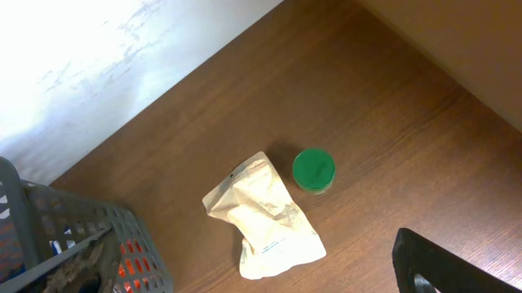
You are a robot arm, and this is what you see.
the green-lidded jar - width ... 0.064 m
sensor-to-basket distance ... 0.319 m
